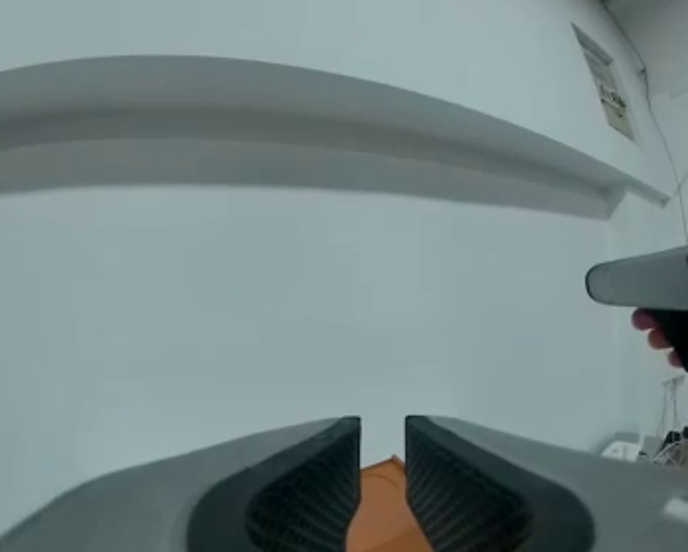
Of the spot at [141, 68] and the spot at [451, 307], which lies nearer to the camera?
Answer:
The spot at [141, 68].
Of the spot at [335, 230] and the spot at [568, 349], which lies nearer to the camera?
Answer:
The spot at [335, 230].
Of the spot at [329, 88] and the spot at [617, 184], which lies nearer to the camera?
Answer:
The spot at [329, 88].
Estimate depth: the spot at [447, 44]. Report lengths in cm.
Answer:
53.4 centimeters.
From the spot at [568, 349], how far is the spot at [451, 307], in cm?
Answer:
52.1 centimeters.
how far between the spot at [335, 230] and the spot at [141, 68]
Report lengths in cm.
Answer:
43.4 centimeters.
